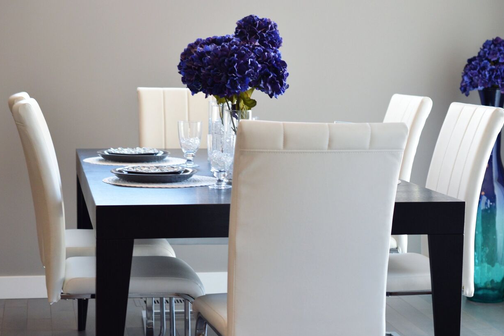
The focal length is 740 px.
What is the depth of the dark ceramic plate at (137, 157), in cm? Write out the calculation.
Opposite edges: (96, 153), (168, 155)
Actual span ~ 28.7 cm
Apparent span = sqrt((168 - 96)**2 + (155 - 153)**2) = 72 px
Depth = focal length * actual span / apparent span = 740 * 28.7 / 72 = 295.0 cm
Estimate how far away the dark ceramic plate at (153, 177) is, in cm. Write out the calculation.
Opposite edges: (111, 172), (196, 172)
Actual span ~ 26.6 cm
Apparent span = 196 - 111 = 85 px
Depth = focal length * actual span / apparent span = 740 * 26.6 / 85 = 231.6 cm
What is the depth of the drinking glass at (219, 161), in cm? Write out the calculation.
Opposite edges: (221, 134), (221, 189)
Actual span ~ 18.1 cm
Apparent span = 189 - 134 = 55 px
Depth = focal length * actual span / apparent span = 740 * 18.1 / 55 = 243.5 cm
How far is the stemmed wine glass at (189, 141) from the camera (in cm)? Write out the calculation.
Opposite edges: (190, 121), (190, 166)
Actual span ~ 16.6 cm
Apparent span = 166 - 121 = 45 px
Depth = focal length * actual span / apparent span = 740 * 16.6 / 45 = 273.0 cm
